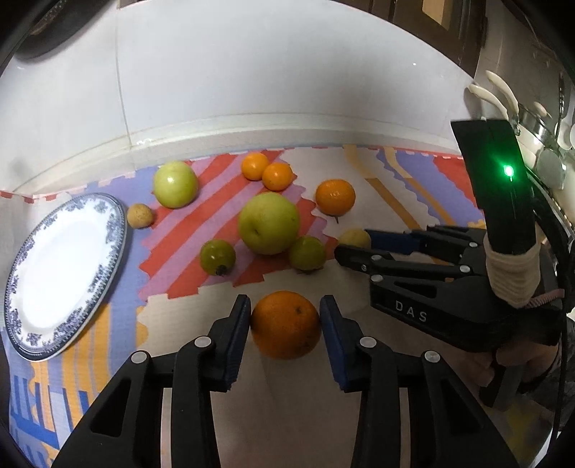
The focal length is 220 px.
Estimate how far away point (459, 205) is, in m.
0.291
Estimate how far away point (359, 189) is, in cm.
26.5
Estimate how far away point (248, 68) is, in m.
0.203
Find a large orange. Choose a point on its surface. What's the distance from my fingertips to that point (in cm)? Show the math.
Where the fingertips would meet: pixel (284, 302), depth ≈ 13.1 cm
Large orange: pixel (334, 194), depth ≈ 20.4 cm
Forward = object depth − fingertip depth = 20.4 − 13.1 = 7.3 cm
Right of the fingertips ≈ 4.8 cm
Down from the fingertips ≈ -8.3 cm
Straight-line distance = √(forward² + right² + down²) = √(7.3² + 4.8² + (-8.3)²) = 12.1 cm
